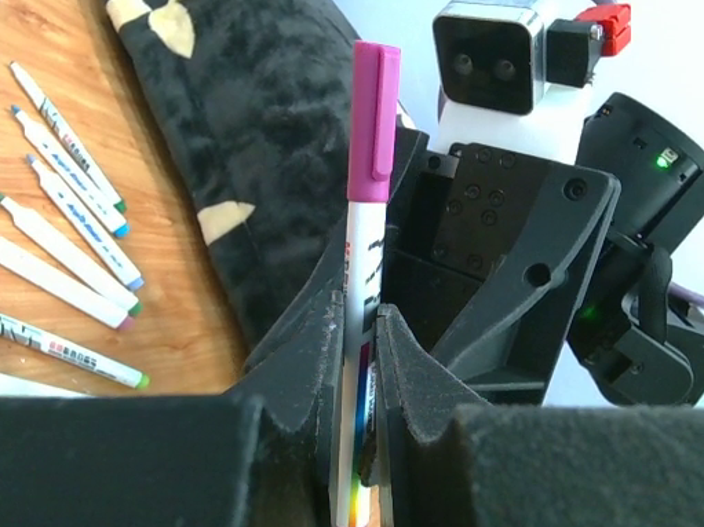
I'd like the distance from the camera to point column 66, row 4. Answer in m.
0.502 metres or so.

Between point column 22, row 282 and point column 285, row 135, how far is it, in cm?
About 23.5 centimetres, straight-line.

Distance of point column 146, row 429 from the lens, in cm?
Its depth is about 3.5 centimetres.

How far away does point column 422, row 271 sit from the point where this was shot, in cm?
The camera is 21.8 centimetres from point column 422, row 271.

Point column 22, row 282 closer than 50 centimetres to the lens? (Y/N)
Y

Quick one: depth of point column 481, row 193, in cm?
About 20.5 centimetres from the camera.

